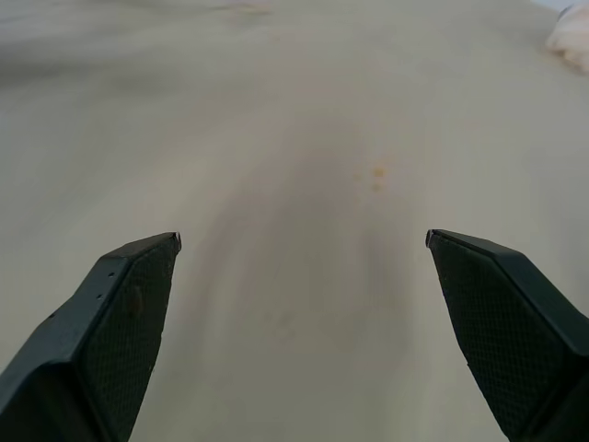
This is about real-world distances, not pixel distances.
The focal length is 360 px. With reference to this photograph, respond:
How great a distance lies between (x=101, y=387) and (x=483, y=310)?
0.241 ft

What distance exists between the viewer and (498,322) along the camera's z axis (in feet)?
0.230

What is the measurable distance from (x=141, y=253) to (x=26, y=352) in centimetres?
2.6

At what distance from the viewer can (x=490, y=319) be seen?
2.87 inches

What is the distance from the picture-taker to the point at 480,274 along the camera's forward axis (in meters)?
0.076

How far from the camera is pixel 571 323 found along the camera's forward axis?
58 mm

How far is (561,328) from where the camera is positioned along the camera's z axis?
5.7cm

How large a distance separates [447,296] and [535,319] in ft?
0.106

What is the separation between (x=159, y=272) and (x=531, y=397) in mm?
78

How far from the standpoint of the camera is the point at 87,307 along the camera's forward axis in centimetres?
6.1

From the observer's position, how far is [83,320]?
0.059 m

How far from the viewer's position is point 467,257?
0.266 feet

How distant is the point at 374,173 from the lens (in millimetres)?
230

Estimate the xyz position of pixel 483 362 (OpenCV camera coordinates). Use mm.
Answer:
(40, 30, 75)

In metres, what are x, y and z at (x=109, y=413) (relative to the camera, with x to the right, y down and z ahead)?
(-0.031, 0.033, 0.061)

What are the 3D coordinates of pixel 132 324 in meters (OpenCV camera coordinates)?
(-0.030, 0.020, 0.070)

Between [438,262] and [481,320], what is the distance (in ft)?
0.082
